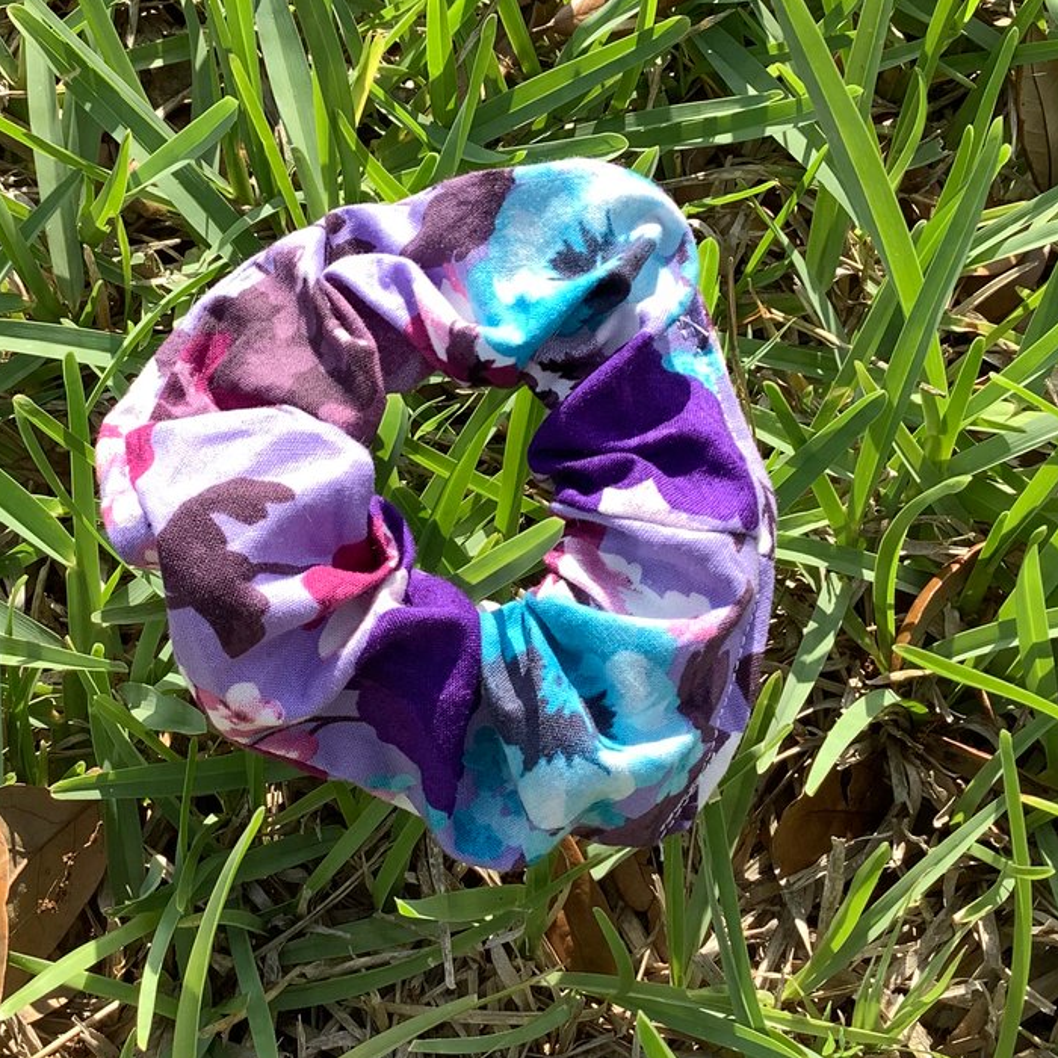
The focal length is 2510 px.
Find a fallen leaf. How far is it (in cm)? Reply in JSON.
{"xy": [20, 907], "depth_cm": 41.8}
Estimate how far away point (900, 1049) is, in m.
0.424
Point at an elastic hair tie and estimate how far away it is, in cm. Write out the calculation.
Position in the image: (340, 552)
Endpoints: (286, 238), (667, 830)
Apparent size = √((667 − 286)² + (830 − 238)²) = 704 px
Physical size ≈ 10.7 cm
Depth = focal length × physical size / apparent size = 2510 × 10.7 / 704 = 38.1 cm
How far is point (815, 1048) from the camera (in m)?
0.419
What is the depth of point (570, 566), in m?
0.388
